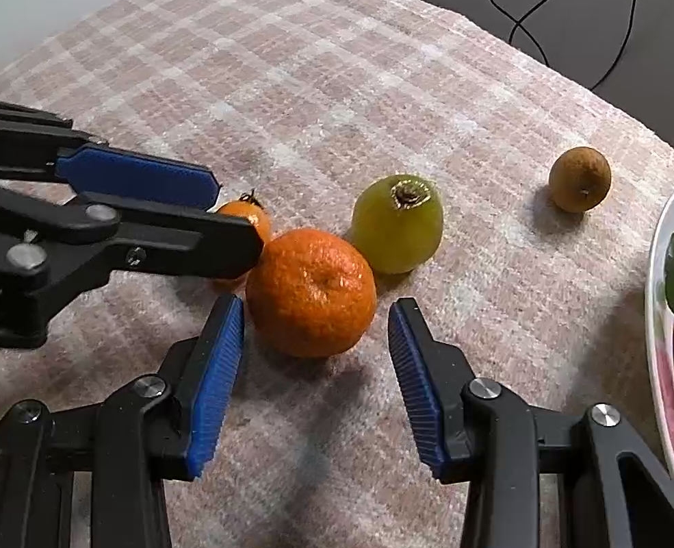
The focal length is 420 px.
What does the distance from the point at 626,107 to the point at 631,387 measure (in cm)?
46.4

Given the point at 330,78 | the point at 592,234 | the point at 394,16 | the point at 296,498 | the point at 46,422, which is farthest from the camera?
the point at 394,16

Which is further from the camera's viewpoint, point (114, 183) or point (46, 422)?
point (114, 183)

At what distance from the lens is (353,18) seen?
0.764 feet

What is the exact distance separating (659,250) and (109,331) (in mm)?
200

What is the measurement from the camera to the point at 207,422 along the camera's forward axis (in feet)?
0.266

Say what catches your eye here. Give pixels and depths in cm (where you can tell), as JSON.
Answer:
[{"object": "mandarin", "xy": [310, 292], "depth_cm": 11.2}, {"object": "tomato", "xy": [248, 220]}, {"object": "bowl", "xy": [672, 220], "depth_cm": 12.5}, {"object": "green fruit", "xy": [398, 224], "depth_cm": 13.2}]

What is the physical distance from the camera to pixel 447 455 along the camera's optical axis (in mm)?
72

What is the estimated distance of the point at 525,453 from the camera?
2.57 inches

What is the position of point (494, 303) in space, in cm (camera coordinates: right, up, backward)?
(5.8, -1.2, -14.8)

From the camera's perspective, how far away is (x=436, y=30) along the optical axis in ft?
0.746

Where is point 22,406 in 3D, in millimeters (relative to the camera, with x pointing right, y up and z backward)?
(-62, -30, -65)

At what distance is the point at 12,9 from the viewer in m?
0.217

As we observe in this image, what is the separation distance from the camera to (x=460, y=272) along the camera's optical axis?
15.3cm

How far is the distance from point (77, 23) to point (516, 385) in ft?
1.232

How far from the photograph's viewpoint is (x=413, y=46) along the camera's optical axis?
218mm

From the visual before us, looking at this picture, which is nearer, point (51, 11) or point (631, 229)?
point (631, 229)

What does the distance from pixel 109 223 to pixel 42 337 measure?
0.098 feet
